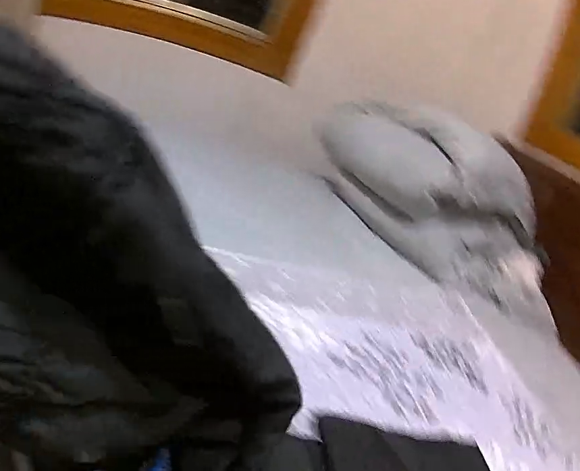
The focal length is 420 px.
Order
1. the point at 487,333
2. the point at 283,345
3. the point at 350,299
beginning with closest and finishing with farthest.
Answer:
the point at 283,345 < the point at 350,299 < the point at 487,333

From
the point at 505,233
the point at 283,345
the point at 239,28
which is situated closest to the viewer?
the point at 283,345

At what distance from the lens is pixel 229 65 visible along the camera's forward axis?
6.460ft

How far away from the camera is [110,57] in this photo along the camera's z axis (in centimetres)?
176.1

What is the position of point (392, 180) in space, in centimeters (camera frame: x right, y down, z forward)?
(31.8, -17.4, 124.7)

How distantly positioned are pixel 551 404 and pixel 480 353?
0.747 feet

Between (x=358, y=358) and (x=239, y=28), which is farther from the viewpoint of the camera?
(x=239, y=28)

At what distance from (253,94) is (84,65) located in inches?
33.85

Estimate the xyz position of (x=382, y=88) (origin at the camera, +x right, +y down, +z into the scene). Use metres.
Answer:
(0.539, -0.827, 2.193)

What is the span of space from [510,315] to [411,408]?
0.86 meters

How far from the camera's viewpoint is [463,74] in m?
2.24

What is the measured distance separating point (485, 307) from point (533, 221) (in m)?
0.43

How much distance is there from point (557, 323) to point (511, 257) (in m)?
0.35

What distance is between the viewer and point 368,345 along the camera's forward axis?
62.6 centimetres

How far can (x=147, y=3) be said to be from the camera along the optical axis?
1755 mm

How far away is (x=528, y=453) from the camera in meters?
0.52

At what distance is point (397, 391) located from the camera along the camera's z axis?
20.98 inches

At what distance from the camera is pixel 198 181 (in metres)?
1.05

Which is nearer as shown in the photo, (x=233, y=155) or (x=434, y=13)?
(x=233, y=155)

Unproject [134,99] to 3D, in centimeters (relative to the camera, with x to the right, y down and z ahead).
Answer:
(-72.8, -69.8, 187.5)

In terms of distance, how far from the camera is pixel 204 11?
6.228 ft

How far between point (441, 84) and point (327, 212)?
4.944 ft

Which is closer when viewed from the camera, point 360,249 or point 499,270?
point 360,249
